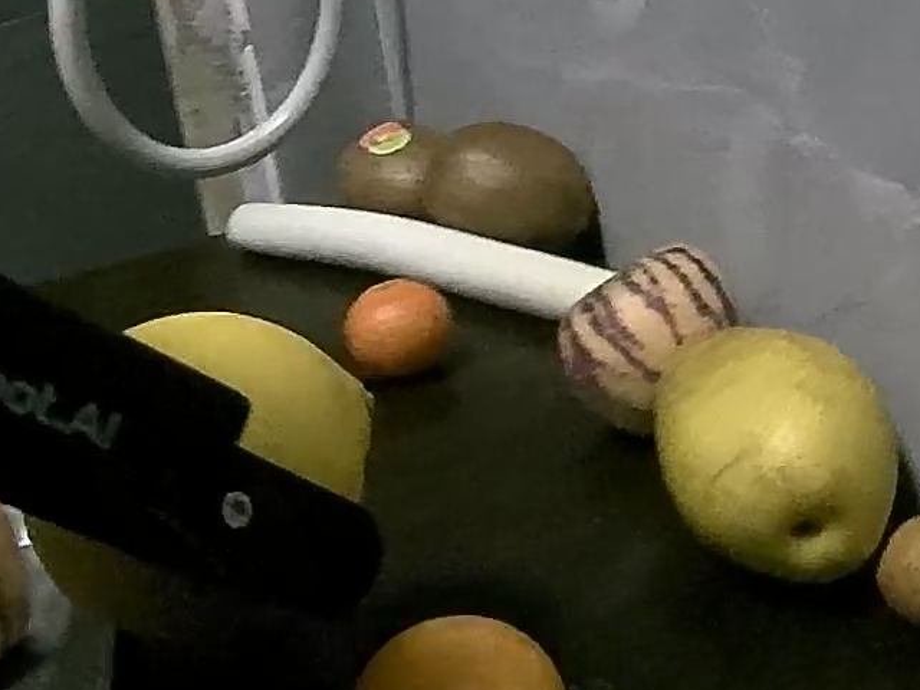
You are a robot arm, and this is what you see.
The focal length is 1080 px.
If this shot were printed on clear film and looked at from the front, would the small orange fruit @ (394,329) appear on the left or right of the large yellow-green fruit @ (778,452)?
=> left
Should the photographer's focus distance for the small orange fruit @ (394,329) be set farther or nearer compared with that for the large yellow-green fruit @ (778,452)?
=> farther
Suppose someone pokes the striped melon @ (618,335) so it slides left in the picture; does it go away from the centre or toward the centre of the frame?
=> toward the centre
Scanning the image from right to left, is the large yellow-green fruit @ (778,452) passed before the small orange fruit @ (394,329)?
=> yes
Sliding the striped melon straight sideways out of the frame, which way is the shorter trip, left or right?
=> right
